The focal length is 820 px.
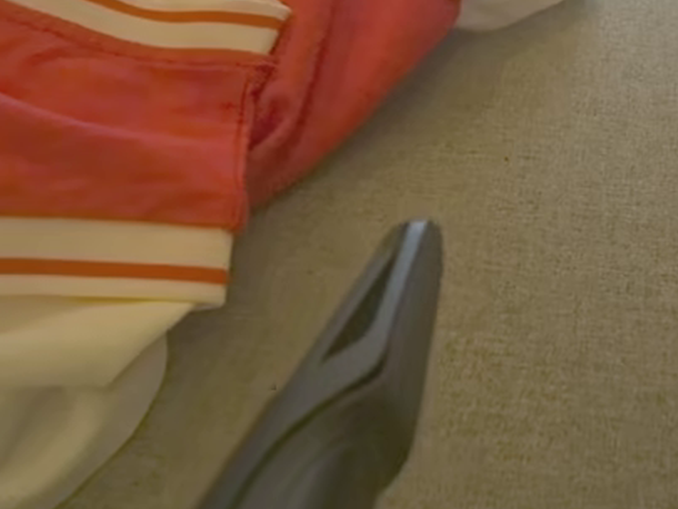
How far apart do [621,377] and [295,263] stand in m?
0.091

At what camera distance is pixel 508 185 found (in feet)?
0.781

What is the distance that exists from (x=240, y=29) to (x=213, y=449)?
0.353 feet

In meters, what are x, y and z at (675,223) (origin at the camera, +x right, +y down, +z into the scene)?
(0.094, -0.008, 0.220)

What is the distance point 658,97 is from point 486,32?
2.74 inches

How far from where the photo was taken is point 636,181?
0.762ft

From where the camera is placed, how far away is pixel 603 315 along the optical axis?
0.672 feet

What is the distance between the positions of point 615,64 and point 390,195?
0.325 ft

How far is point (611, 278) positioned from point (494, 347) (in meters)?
0.037

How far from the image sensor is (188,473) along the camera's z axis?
199mm

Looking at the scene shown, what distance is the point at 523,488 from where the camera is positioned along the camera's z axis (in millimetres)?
183

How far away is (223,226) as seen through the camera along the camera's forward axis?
206mm

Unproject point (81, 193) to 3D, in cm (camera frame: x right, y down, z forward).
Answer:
(-5.5, -1.4, 20.7)

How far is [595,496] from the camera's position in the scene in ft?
0.585

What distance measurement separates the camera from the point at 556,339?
7.98 inches

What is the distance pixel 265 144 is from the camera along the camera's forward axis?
231mm

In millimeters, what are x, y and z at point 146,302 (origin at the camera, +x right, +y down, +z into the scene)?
(-40, 10, 201)
